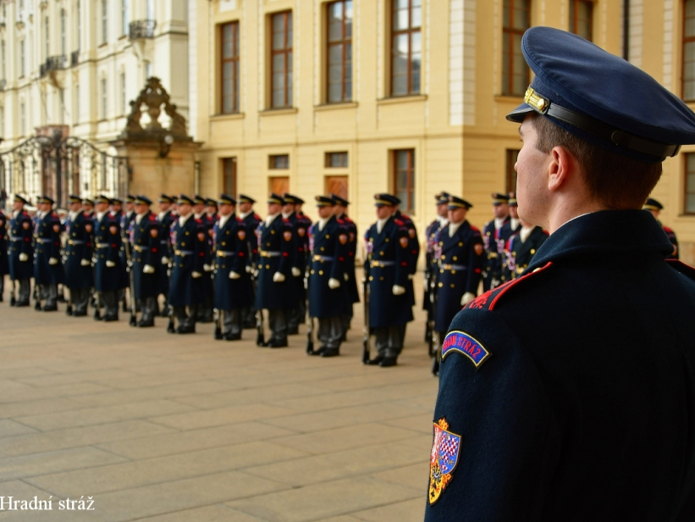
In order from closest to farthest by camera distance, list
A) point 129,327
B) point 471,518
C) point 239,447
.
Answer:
point 471,518
point 239,447
point 129,327

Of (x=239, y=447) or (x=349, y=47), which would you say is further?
(x=349, y=47)

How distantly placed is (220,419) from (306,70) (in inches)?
773

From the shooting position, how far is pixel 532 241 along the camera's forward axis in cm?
1000

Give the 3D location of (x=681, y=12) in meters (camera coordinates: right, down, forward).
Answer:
(8.59, -6.40, 24.17)

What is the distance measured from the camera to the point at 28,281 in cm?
1754

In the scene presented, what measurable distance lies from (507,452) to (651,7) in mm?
25033

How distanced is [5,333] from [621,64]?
13.1 m

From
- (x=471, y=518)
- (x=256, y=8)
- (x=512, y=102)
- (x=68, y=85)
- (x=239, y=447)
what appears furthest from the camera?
(x=68, y=85)

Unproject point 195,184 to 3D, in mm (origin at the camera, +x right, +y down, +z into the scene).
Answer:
(-4617, -2322, 28665)

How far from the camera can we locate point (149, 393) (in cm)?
900

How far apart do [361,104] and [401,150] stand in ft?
5.78

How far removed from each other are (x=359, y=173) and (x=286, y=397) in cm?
1649

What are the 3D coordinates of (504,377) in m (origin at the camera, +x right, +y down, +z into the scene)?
(0.26, 0.19, 1.55)

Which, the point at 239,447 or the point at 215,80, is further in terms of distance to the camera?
the point at 215,80

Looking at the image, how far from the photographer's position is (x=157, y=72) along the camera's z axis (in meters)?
34.1

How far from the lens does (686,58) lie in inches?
949

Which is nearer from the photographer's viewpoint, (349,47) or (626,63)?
(626,63)

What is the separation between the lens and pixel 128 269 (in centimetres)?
1574

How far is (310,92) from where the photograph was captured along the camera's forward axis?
1036 inches

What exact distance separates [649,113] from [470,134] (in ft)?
69.5

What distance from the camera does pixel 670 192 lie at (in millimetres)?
23539

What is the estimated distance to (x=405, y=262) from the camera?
439 inches
